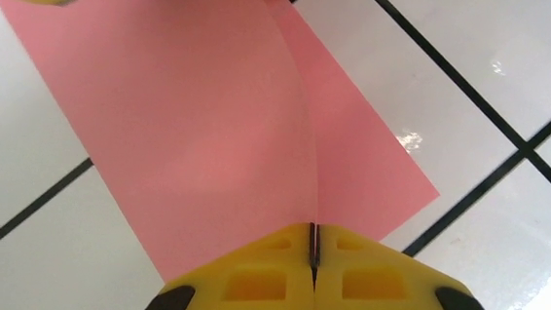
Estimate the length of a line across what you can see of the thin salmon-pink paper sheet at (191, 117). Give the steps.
True span ≈ 9.8 cm
Endpoints: (100, 172), (319, 42)
Apparent span = sqrt((319 - 100)^2 + (172 - 42)^2) = 255 px
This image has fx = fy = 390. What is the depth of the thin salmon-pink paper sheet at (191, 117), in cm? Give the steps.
Depth = focal length * true span / apparent span = 390 * 9.8 / 255 = 15.0 cm
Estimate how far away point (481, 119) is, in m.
0.139
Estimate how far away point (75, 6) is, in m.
0.162
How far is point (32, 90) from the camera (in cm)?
15.6
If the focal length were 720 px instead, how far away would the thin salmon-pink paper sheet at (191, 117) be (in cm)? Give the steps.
Depth = focal length * true span / apparent span = 720 * 9.8 / 255 = 27.7 cm
